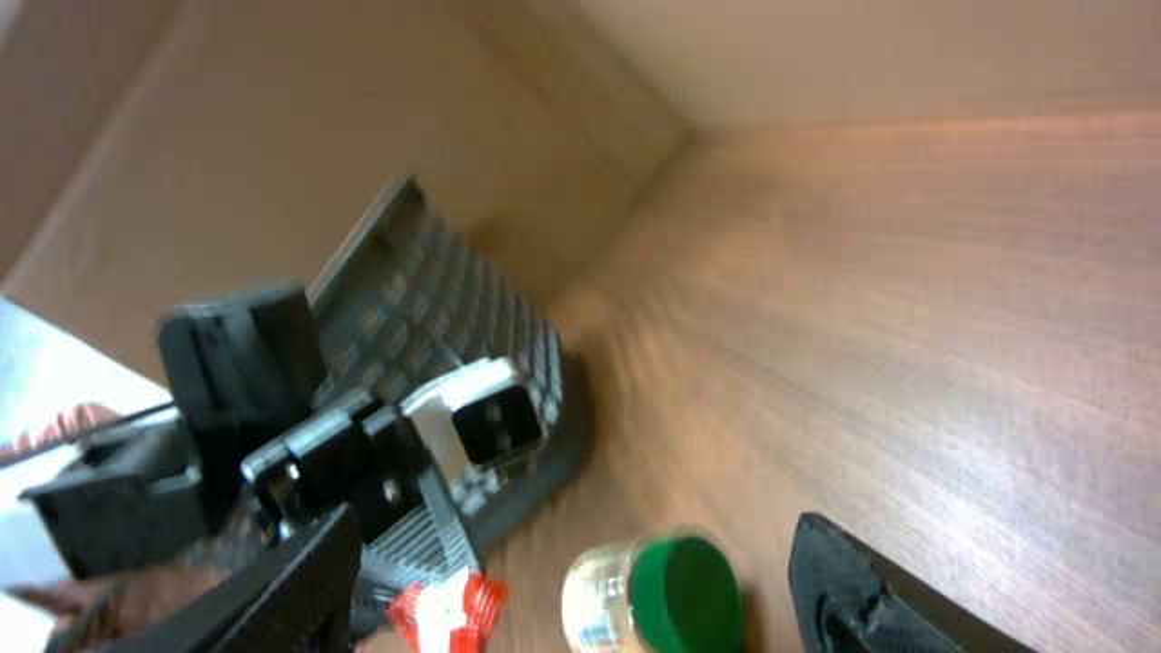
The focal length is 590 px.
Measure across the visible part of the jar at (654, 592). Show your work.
Real size ≈ 9.9 cm
Endpoints: (563, 592), (739, 592)
Size in the image = 739 - 563 = 176 px
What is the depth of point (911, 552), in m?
0.273
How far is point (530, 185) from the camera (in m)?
0.860
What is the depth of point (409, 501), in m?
0.251
